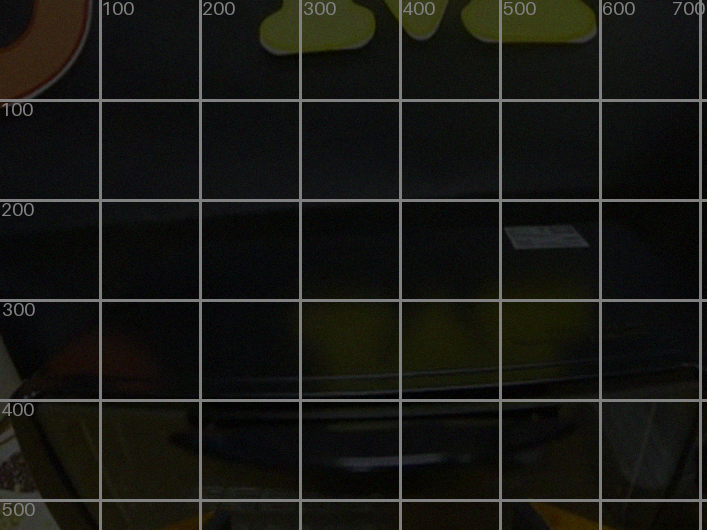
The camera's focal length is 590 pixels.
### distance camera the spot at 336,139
0.51 metres

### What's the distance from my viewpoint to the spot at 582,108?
0.50 metres

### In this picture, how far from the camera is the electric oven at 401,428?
0.18 metres

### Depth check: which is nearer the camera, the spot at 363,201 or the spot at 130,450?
The spot at 130,450

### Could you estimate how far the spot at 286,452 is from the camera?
0.18 metres

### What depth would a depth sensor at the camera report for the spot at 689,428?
0.18 metres

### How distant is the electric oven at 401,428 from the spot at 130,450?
0.11 metres

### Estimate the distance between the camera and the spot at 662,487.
0.20 metres

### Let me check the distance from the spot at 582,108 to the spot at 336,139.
0.23 metres

